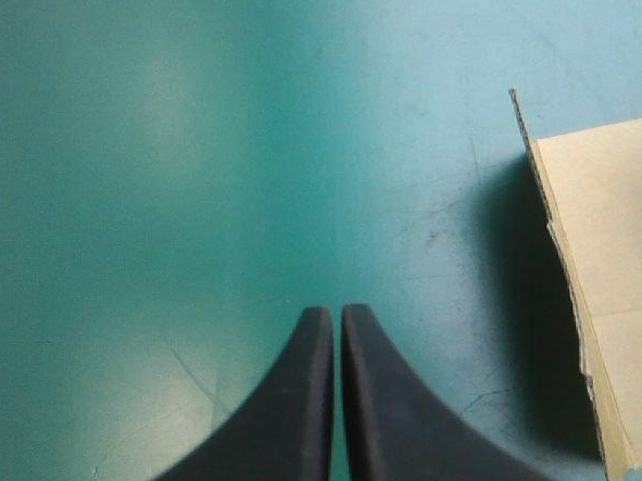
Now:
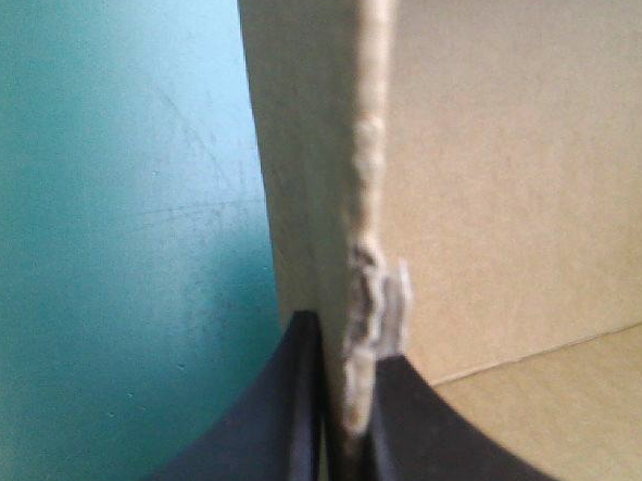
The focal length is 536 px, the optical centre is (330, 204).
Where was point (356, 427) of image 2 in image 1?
moved
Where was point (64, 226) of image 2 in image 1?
[458, 177]
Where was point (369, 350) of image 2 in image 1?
moved
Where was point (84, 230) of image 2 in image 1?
[477, 182]
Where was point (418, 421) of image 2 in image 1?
on the gripper
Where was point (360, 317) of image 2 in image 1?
moved
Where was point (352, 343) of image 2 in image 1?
moved
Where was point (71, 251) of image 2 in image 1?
[466, 202]
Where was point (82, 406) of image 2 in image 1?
[489, 358]
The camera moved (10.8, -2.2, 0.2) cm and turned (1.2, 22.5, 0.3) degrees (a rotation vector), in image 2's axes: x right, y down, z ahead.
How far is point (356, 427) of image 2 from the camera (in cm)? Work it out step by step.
In image 1: it moved, so can't triangulate
Estimated depth ≈ 8.6 cm
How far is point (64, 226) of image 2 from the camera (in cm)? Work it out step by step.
In image 1: (458, 177)
Lens distortion: small
Without the rotation = (458, 177) rotated by (-1.2, -22.5, -0.3) degrees = (244, 189)
Parallax in x = 244 - 64 = 180 px
Pixels from centre = 244 - 330 = -86 px
Depth = (focal length * move right - pixels from centre * move ahead) / parallax = (536 * 10.8 - (-86) * 0.2) / 180 = (5788.8 - (-17.2)) / 180 = 5806 / 180 = 32.3 cm
